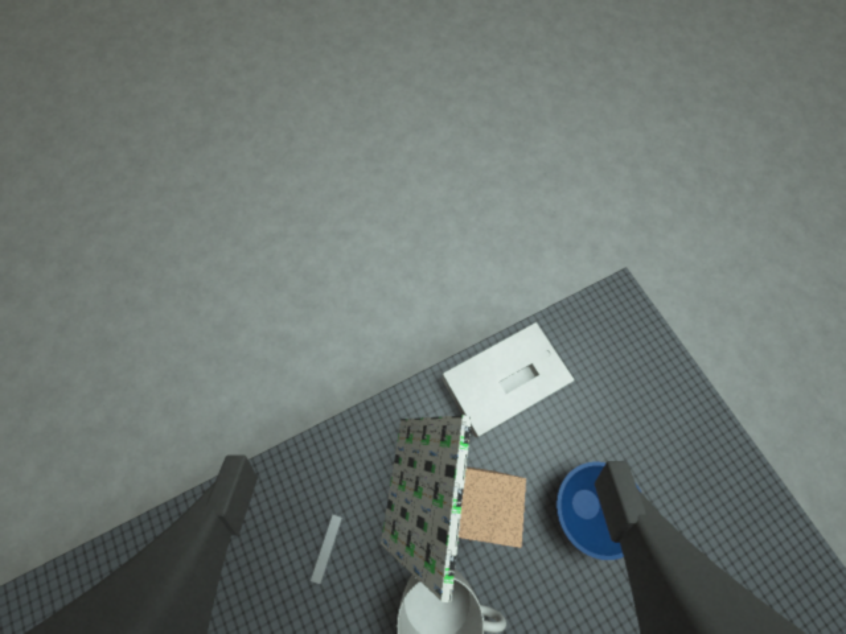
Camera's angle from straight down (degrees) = 18
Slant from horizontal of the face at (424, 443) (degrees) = 70
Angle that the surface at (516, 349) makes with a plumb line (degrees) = 90
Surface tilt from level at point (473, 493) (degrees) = 0
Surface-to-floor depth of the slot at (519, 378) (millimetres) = 23
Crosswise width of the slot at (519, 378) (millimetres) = 20
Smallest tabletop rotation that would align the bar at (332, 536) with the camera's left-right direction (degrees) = 73
